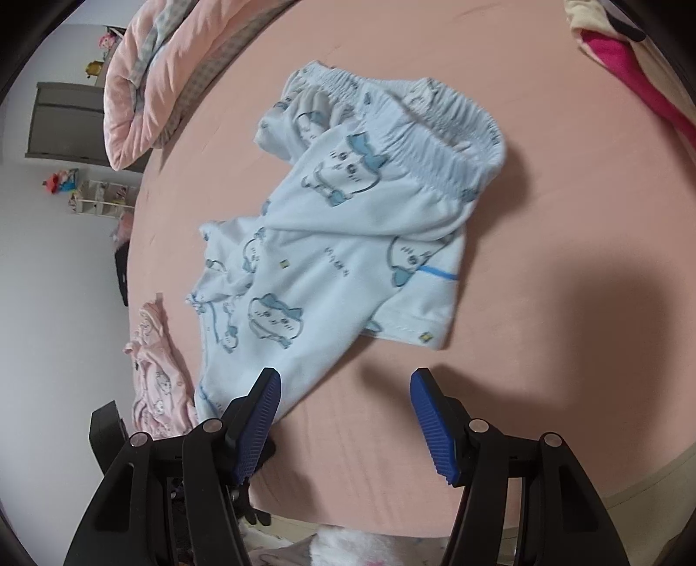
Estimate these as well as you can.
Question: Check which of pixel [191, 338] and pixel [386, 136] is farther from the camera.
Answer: pixel [191, 338]

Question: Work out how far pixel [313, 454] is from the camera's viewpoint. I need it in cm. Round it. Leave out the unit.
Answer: 17

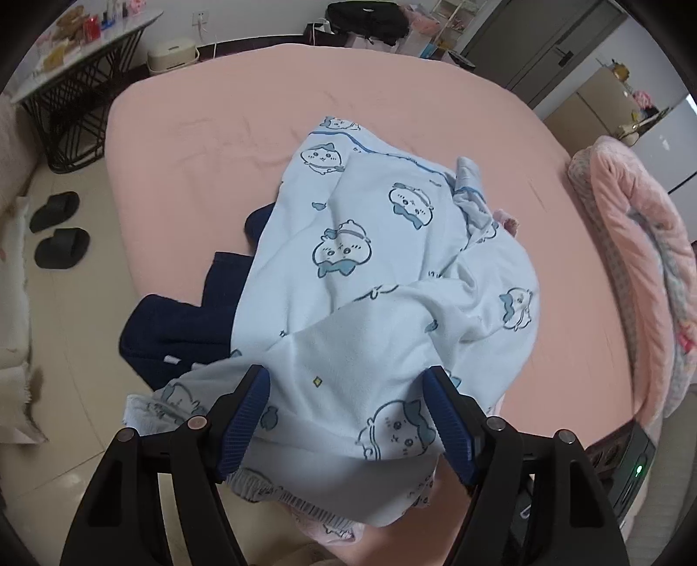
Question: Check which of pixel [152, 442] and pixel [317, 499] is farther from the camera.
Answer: pixel [317, 499]

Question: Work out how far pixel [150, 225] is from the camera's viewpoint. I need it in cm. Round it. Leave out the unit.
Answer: 17

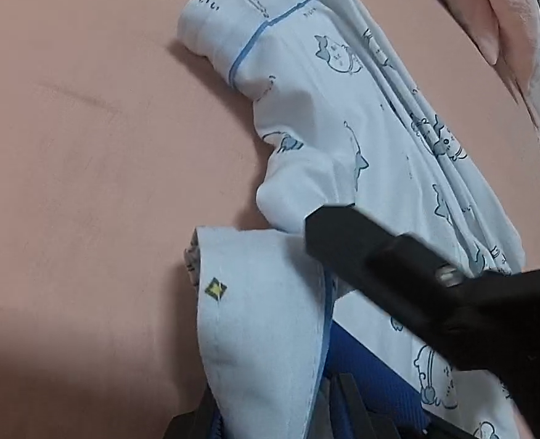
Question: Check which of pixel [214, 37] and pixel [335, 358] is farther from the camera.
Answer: pixel [214, 37]

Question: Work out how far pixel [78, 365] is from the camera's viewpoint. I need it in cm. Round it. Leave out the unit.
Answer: 10

